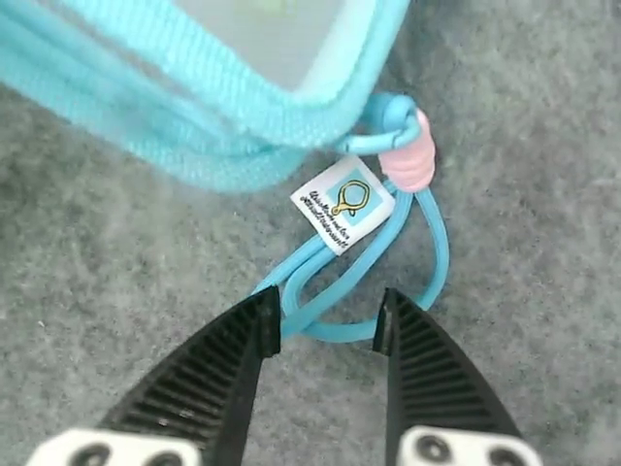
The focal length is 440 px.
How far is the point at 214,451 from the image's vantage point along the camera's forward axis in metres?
0.076

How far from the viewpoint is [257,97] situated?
8.2 centimetres

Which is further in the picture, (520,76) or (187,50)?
(520,76)

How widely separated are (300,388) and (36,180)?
11.8cm

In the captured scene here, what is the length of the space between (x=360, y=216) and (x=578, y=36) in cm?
12.1

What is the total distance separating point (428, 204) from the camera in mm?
164

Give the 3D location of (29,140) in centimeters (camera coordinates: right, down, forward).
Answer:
(-10.0, -3.2, 15.0)

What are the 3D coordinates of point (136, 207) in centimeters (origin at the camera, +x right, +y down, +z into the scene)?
(-6.5, -0.9, 15.4)

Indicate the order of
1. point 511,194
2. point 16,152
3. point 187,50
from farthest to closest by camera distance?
point 511,194
point 16,152
point 187,50

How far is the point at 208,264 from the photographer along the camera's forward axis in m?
0.157

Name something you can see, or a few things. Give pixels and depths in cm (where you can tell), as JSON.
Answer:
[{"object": "white tag", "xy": [342, 202], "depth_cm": 16.2}, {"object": "pink bead", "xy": [409, 161]}]

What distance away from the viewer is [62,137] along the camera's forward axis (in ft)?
0.498

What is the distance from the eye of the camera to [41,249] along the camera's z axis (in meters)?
0.150

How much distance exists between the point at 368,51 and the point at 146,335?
11.9 cm

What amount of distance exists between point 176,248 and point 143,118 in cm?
7.4

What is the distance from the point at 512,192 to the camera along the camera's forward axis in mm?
173

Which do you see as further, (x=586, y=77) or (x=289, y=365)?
(x=586, y=77)

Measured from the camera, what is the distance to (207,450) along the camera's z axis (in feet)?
0.248
